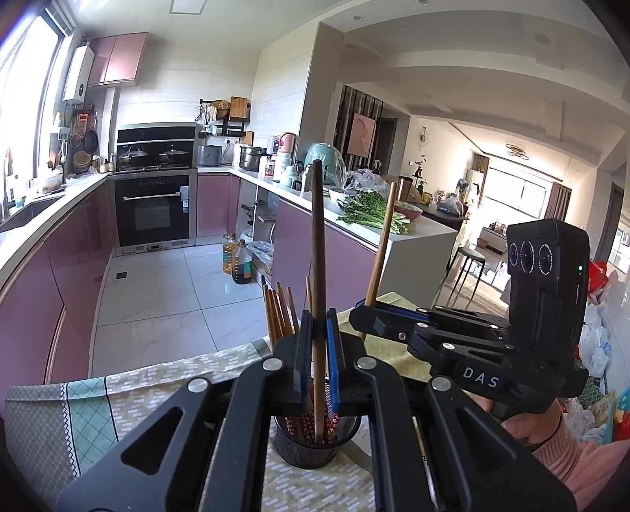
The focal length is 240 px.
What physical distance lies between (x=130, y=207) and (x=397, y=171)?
14.088ft

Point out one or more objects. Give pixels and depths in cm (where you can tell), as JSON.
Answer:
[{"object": "dark brown chopstick", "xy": [317, 252]}, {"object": "black mesh holder", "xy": [315, 449]}, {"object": "lighter wooden chopstick", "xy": [382, 244]}, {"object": "patterned tablecloth", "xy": [157, 382], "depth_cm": 25.9}]

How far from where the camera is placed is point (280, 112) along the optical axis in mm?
1889

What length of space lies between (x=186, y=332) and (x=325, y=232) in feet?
3.307

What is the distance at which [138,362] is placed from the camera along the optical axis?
0.935m

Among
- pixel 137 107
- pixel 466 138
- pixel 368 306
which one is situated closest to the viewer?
pixel 368 306

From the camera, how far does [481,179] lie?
5.470 metres

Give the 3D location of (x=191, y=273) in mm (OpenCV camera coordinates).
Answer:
(-1039, 152, 1815)

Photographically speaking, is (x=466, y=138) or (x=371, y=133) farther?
(x=466, y=138)

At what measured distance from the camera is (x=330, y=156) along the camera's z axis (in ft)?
5.382

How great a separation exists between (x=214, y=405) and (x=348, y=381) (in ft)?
0.149

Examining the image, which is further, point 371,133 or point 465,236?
point 465,236

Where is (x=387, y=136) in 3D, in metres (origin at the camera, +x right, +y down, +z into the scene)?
(1.280, -2.170, 3.938)

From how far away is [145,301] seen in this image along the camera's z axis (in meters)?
1.370

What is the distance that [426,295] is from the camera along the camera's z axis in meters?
1.165

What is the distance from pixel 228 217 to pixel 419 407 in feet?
8.210

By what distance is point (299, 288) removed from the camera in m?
1.355

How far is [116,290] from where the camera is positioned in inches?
53.73
